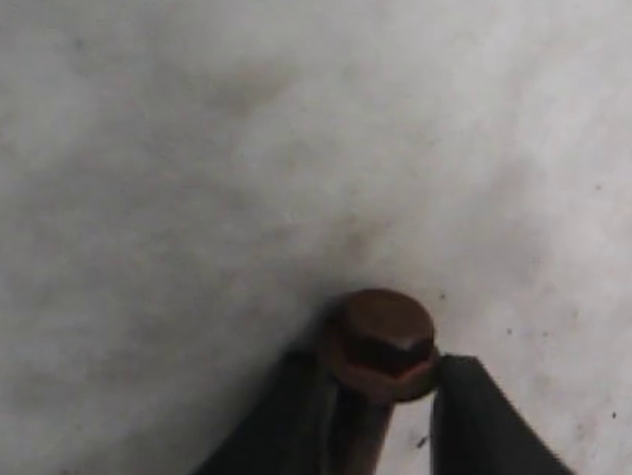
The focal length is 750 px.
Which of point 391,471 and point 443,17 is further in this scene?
point 391,471

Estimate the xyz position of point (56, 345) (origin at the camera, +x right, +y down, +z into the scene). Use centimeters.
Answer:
(-2.9, 1.2, 8.9)

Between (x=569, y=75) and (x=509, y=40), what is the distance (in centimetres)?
1.5

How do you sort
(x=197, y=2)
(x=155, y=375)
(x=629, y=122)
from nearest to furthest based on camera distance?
(x=197, y=2) → (x=155, y=375) → (x=629, y=122)

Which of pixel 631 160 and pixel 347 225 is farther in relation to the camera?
pixel 631 160

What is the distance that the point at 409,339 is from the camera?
10.3 cm

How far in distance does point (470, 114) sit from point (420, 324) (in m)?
0.03

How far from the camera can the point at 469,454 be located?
3.51 inches

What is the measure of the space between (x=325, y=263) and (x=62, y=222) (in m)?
0.04

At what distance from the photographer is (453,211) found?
0.369 feet

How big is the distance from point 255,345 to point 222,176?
0.03 m

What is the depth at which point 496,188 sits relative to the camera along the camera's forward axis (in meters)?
0.12

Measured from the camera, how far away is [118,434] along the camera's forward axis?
0.10m

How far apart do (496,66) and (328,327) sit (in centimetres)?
4.4

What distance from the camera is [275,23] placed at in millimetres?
83

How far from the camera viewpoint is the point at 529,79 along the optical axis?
0.11 metres

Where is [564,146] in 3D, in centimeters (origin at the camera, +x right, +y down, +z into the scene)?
(4.0, -1.5, 11.8)

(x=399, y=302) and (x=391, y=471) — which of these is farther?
(x=391, y=471)

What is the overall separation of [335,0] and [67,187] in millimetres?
36

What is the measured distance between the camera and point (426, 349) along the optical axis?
106 mm

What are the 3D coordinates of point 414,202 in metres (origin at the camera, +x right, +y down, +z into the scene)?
(0.014, -0.005, 0.107)

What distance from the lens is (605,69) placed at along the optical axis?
114 mm

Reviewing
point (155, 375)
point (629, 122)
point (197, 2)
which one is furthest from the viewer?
point (629, 122)
